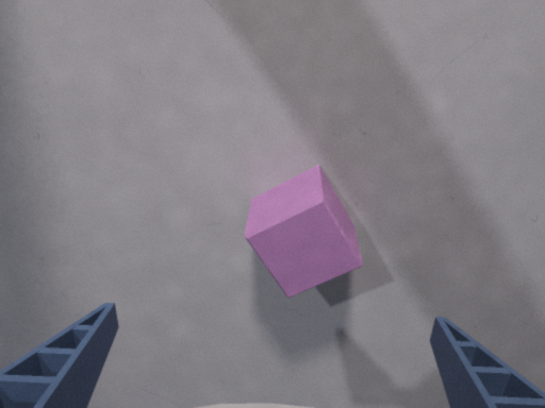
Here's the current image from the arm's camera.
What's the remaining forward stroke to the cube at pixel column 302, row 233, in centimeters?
8.1 cm

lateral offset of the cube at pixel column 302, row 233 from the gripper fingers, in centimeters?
1.1 cm to the right

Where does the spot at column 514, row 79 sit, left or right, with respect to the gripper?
right

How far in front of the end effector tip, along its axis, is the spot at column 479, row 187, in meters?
0.121 m

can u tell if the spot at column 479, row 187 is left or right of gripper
right

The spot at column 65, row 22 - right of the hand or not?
no

